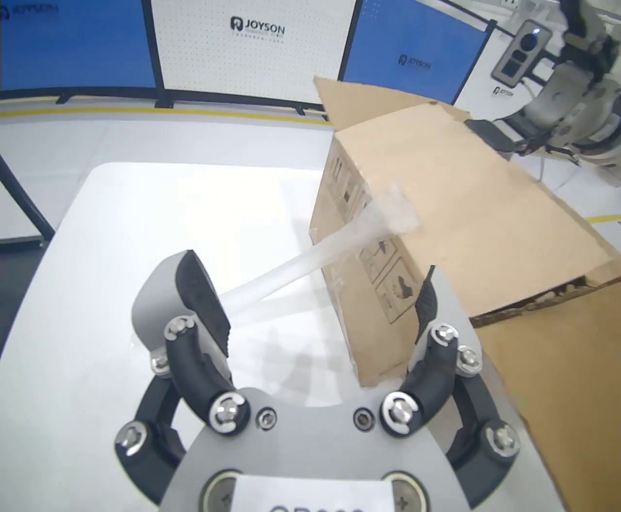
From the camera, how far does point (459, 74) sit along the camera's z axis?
221.3 cm

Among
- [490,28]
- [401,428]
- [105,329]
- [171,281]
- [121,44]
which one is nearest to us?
[401,428]

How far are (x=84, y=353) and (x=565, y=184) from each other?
13.812ft

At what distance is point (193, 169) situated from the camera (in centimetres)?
42.0

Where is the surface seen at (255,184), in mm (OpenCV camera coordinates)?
(-113, -136, 431)

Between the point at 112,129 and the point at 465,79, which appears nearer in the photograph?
the point at 112,129

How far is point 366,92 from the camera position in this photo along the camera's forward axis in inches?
12.80

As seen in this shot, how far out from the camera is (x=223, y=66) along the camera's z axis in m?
1.76

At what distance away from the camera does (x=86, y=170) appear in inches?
47.49

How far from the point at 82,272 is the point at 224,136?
178.1cm

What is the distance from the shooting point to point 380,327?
0.20 meters

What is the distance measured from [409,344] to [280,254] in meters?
0.22

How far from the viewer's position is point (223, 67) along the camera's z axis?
5.810ft

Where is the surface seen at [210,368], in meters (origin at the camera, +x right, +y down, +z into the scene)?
(-0.034, 0.037, 0.074)

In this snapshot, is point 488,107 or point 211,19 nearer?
point 211,19

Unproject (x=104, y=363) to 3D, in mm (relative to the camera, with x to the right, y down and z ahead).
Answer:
(-204, 103, 210)

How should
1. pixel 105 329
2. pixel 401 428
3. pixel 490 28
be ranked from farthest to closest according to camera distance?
pixel 490 28
pixel 105 329
pixel 401 428

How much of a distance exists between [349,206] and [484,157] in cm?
13.0

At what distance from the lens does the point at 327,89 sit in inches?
11.88

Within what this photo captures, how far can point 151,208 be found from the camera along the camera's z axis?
343mm

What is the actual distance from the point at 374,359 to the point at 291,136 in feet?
6.69

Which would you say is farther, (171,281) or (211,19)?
(211,19)

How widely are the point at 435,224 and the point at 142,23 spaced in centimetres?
240.7
